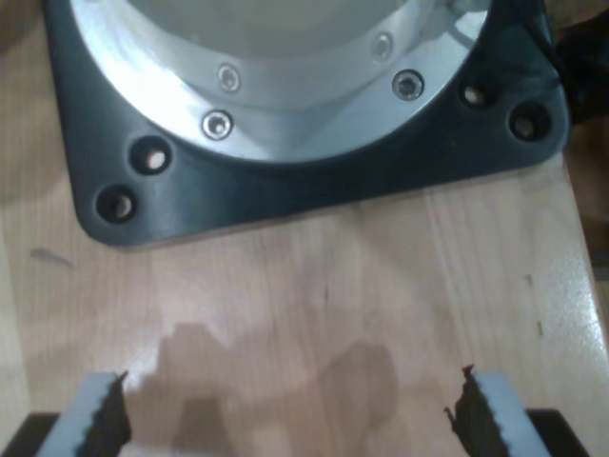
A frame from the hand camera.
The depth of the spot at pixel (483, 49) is 170 mm.
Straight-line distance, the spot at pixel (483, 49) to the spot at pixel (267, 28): 65 mm.
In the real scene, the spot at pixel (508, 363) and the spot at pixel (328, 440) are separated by 56 mm, point to point.
